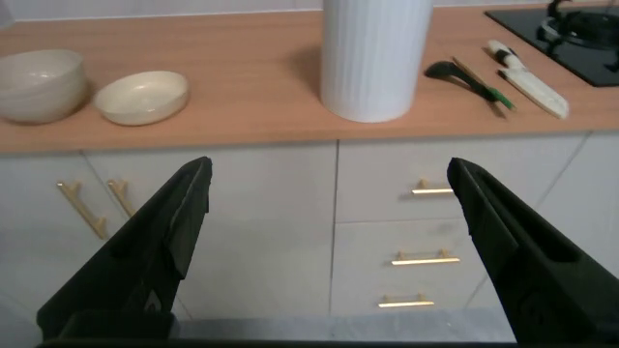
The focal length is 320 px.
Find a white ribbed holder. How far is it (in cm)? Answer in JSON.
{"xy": [376, 53], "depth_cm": 34.1}
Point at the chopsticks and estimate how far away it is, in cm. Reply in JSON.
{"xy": [499, 97], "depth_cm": 42.2}
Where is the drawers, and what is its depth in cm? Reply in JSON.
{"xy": [426, 261], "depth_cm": 62.4}
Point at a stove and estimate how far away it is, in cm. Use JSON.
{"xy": [570, 28], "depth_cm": 60.0}
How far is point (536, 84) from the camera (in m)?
0.451
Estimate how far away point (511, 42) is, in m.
0.590
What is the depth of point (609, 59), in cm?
52.1
